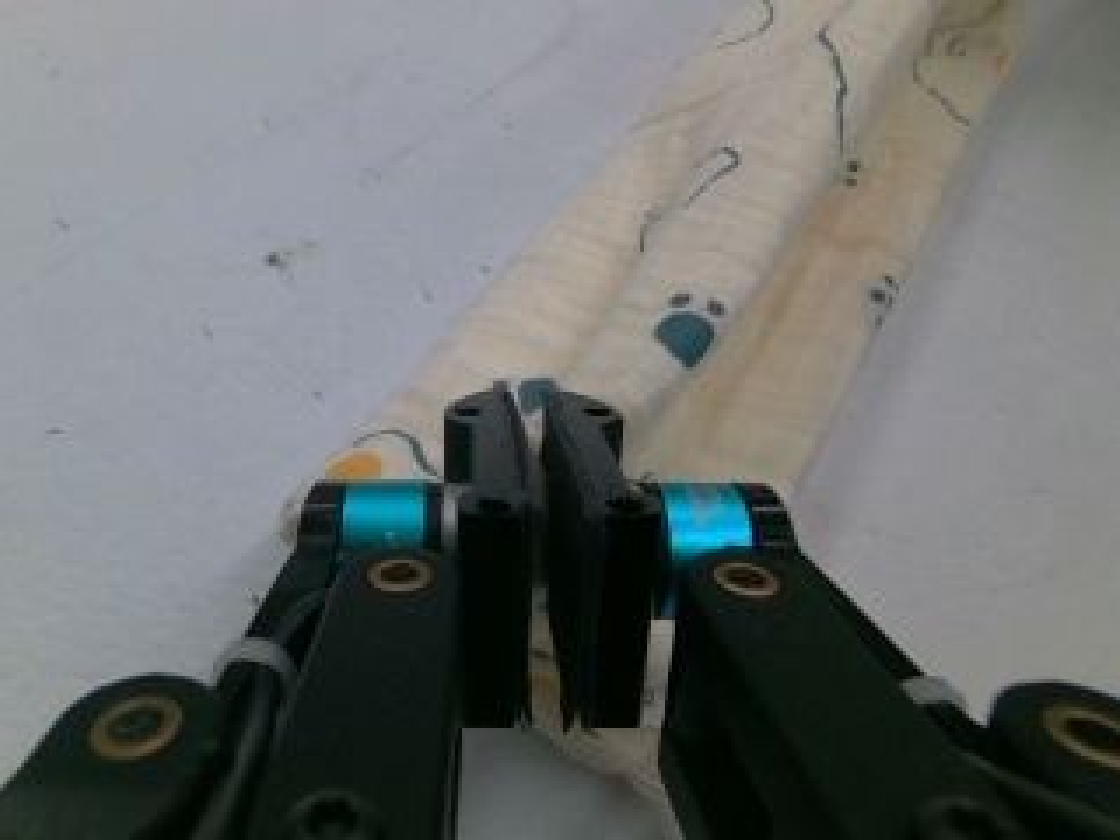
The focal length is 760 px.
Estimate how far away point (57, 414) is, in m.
0.161
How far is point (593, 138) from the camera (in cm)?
22.7
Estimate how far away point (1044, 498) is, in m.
0.160
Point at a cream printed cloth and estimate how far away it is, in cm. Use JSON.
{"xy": [691, 302], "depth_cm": 13.6}
